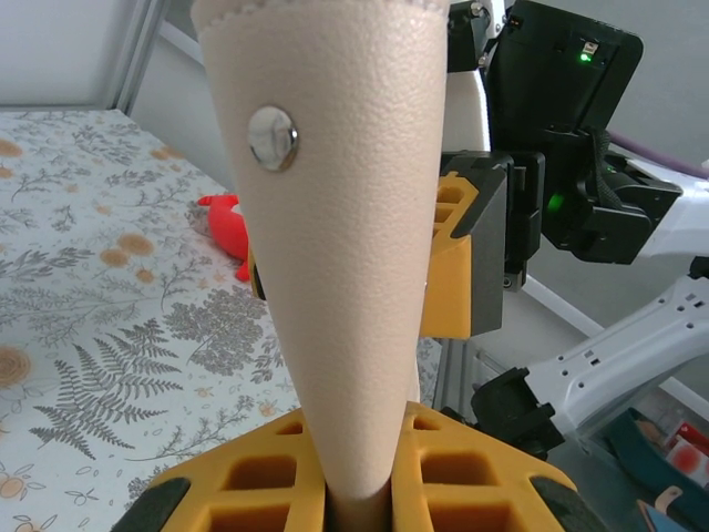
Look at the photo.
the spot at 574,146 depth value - 9.4 inches
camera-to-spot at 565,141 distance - 9.2 inches
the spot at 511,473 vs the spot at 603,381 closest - the spot at 511,473
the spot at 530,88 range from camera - 8.6 inches
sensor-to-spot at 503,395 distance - 17.9 inches
